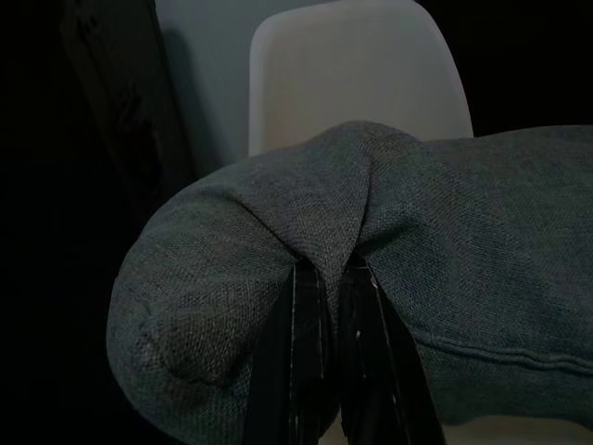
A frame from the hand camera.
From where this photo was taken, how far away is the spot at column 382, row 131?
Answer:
5.1 inches
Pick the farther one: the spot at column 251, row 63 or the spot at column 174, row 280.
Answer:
the spot at column 251, row 63
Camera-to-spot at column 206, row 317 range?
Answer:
3.2 inches
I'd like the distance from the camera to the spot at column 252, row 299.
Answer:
3.6 inches
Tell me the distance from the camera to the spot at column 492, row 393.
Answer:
3.9 inches
